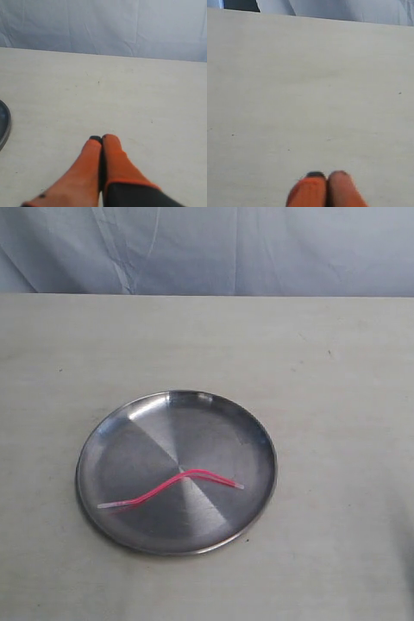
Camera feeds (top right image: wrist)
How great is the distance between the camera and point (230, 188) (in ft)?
1.07

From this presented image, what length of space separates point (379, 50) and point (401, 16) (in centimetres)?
24.4

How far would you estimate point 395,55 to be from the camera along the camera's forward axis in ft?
1.78

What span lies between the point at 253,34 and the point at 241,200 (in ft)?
1.09

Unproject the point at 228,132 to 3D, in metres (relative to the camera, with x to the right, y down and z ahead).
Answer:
(-0.086, 0.031, 0.387)

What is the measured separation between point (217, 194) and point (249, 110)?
0.12 m

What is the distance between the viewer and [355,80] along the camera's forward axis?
48.0cm

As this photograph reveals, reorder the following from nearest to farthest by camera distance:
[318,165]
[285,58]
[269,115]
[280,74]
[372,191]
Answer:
1. [372,191]
2. [318,165]
3. [269,115]
4. [280,74]
5. [285,58]

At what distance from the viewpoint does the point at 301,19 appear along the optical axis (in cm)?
64.1

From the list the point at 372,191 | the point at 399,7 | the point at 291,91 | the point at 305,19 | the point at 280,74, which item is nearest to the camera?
the point at 372,191

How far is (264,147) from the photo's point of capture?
1.211 feet

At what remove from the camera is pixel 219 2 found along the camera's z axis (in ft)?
3.30

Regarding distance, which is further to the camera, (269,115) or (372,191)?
(269,115)

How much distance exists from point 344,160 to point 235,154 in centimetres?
10.7

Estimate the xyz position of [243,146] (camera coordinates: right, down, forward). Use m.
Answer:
(-0.068, 0.044, 0.370)

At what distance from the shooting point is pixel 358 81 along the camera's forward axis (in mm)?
477

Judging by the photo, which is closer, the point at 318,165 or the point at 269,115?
the point at 318,165

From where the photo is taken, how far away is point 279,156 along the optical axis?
1.181 feet

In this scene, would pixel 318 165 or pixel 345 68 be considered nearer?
pixel 318 165

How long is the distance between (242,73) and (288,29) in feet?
0.52

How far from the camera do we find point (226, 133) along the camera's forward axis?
0.39 m

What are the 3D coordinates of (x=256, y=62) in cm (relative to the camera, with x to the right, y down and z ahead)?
(-7.5, -5.7, 50.8)

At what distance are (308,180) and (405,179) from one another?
255mm
